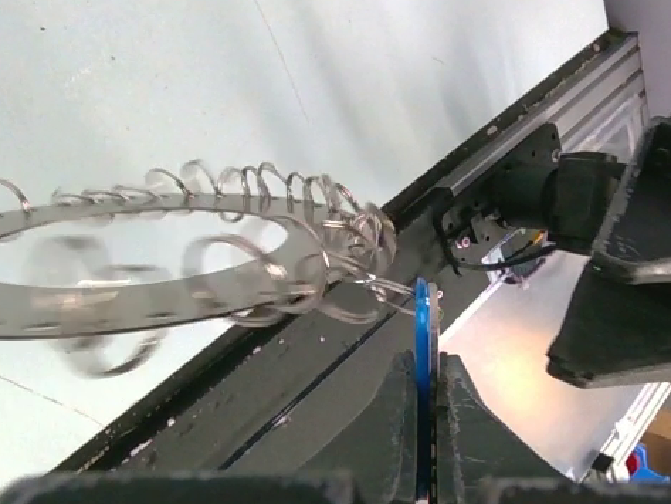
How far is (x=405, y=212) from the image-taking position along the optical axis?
549 millimetres

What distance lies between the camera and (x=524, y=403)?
691 millimetres

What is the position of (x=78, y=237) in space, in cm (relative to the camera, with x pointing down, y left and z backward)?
(-0.8, 15.0, -39.3)

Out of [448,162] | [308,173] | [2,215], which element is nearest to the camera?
[2,215]

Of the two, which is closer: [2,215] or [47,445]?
[2,215]

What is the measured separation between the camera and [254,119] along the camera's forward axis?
0.45m

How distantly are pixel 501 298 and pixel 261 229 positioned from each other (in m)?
0.30

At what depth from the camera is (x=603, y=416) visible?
0.82 m

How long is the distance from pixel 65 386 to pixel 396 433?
35.7cm

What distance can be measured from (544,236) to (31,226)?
0.49 metres

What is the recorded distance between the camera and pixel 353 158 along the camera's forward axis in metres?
0.50

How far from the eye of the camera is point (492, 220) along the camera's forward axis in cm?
59.8

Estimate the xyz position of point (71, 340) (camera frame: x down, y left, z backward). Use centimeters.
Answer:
(5.2, 15.1, -38.3)

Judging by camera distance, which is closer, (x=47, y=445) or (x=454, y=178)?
(x=47, y=445)

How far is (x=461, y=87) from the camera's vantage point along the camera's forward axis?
0.57m

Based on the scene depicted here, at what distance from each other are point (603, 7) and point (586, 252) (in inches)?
13.72

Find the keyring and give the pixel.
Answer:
(16, 278)

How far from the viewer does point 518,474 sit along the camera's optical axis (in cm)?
7.3
